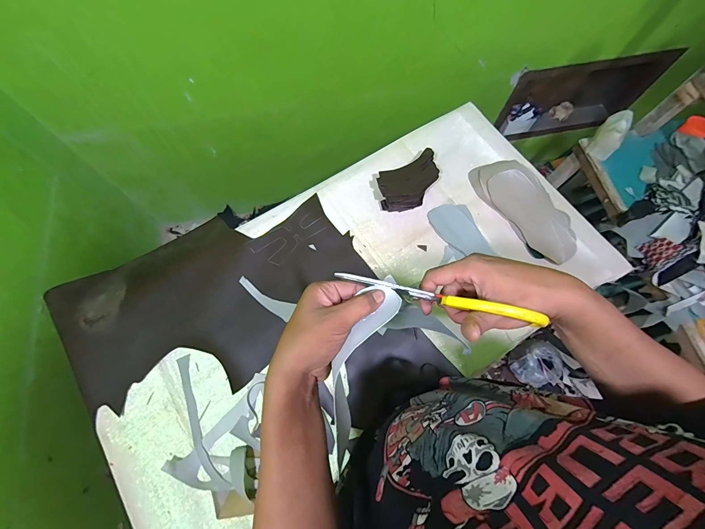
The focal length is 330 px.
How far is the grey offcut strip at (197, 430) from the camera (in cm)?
68.0
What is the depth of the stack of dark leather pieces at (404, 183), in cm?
84.4
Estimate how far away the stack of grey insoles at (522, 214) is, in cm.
82.8
